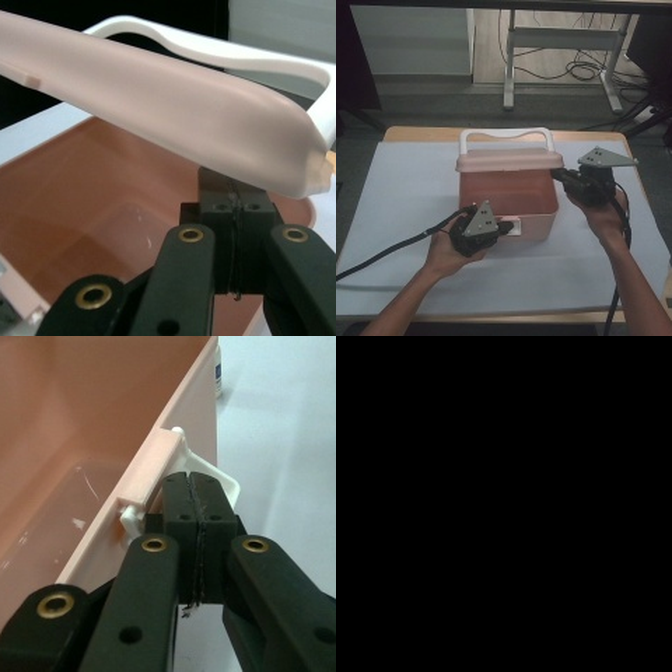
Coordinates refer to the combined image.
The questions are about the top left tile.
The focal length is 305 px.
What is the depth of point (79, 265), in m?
0.309
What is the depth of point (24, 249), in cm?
28.3
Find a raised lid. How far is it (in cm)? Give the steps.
Position in the image: (133, 98)
Edges: (120, 126), (149, 52)
Span in pixels = sqrt((149 - 120)^2 + (126 - 52)^2) = 79 px
Physical span: about 2.4 cm
Distance = focal length * physical span / span in pixels = 305 * 2.4 / 79 = 9.3 cm
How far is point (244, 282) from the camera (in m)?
0.080
